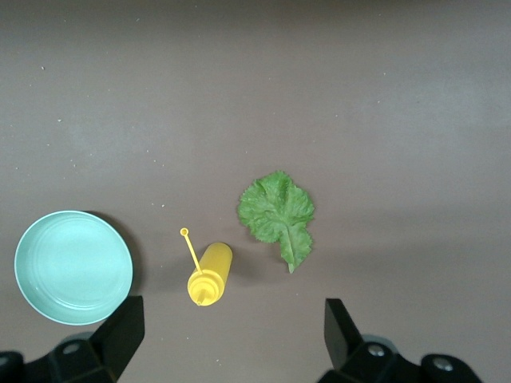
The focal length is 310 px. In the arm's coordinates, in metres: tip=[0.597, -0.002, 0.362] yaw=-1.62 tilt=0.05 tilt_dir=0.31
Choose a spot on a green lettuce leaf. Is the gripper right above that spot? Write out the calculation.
Green lettuce leaf: at (276, 215)
Where the gripper would land: (253, 214)
Gap right in the picture ≈ 0.039 m
Gap up in the picture ≈ -0.001 m
Picture right, in the arm's axes = (cos(yaw), sin(yaw)) = (cos(-1.62), sin(-1.62)) = (-0.049, -0.999)
Picture up, in the arm's axes = (-sin(yaw), cos(yaw)) = (0.999, -0.049)
Move = gap right · picture right + gap up · picture up = 0.039 · (-0.049, -0.999) + (-0.001) · (0.999, -0.049) = (-0.003, -0.039) m
Goal = tip + move = (0.597, -0.002) + (-0.003, -0.039) = (0.594, -0.041) m
Distance to move = √((-0.003)² + (-0.039)²) = 0.039 m
Lined up (within 0.02 m)? 0.039 ≥ 0.02, so no
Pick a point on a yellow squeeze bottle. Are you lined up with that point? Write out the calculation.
Yellow squeeze bottle: at (210, 274)
Where the gripper would land: (253, 214)
Gap right in the picture ≈ -0.053 m
Gap up in the picture ≈ -0.061 m
Picture right, in the arm's axes = (cos(yaw), sin(yaw)) = (cos(-1.62), sin(-1.62)) = (-0.049, -0.999)
Picture up, in the arm's axes = (-sin(yaw), cos(yaw)) = (0.999, -0.049)
Move = gap right · picture right + gap up · picture up = -0.053 · (-0.049, -0.999) + (-0.061) · (0.999, -0.049) = (-0.058, 0.056) m
Goal = tip + move = (0.597, -0.002) + (-0.058, 0.056) = (0.539, 0.054) m
Distance to move = √((-0.058)² + 0.056²) = 0.081 m
Lined up (within 0.02 m)? 0.081 ≥ 0.02, so no
